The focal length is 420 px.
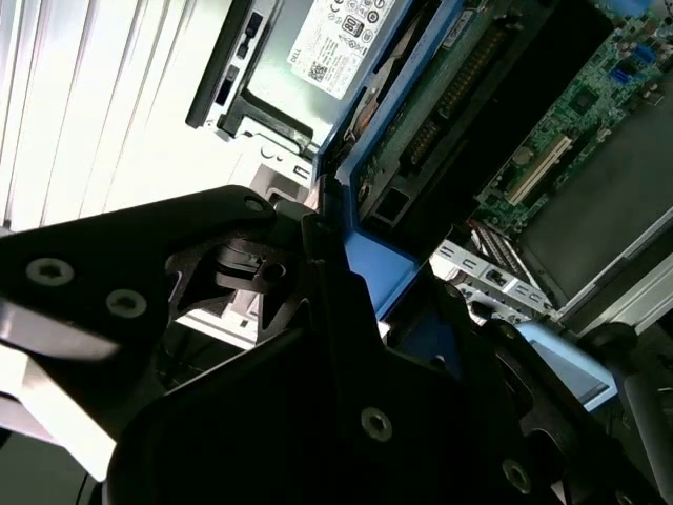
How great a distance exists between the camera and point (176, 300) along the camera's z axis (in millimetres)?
94

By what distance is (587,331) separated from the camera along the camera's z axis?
23.06 inches

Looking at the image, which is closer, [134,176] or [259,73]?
[259,73]

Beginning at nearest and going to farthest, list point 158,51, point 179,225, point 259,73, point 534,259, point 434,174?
1. point 179,225
2. point 434,174
3. point 259,73
4. point 158,51
5. point 534,259

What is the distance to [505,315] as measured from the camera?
406 millimetres

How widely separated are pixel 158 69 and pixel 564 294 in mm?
439

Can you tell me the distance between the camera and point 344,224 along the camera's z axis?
133 millimetres

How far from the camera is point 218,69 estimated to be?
0.255 metres

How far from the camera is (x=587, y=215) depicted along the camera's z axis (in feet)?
1.302

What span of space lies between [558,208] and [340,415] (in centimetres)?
45.3

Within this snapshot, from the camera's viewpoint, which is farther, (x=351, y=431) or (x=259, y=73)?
(x=259, y=73)

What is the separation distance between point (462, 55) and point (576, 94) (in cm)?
36.8

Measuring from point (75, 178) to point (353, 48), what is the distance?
1.234 feet

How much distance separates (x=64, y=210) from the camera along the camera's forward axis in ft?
1.615

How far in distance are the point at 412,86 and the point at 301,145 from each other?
15.2cm

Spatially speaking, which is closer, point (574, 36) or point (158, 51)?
point (574, 36)

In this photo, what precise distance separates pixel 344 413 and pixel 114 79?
46.1 cm

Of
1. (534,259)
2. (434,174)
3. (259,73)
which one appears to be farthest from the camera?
(534,259)

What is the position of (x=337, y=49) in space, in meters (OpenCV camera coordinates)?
(0.001, -0.126, 0.261)

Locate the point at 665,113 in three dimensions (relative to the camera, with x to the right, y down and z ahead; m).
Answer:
(0.303, -0.126, 0.379)

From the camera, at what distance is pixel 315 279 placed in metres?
0.093

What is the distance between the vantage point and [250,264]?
0.114m

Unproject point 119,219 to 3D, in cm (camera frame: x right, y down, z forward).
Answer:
(-4.3, -0.6, 8.3)
